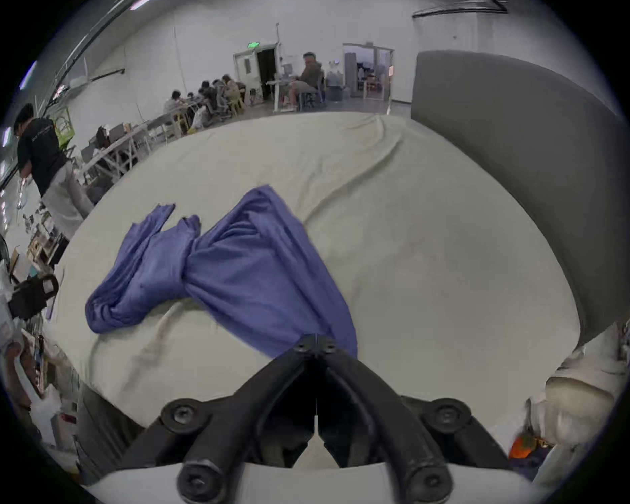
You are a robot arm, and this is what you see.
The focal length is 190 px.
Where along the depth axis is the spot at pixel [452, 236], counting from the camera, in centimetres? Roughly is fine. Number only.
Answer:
29
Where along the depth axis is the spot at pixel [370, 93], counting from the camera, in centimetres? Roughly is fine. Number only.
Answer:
487
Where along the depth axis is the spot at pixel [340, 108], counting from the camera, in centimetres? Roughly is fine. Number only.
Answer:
359
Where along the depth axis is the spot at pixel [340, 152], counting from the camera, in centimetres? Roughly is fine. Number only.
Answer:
52
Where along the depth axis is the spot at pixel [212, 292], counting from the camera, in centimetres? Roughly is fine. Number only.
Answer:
24
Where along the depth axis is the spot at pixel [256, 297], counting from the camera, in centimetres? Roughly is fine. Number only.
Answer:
23
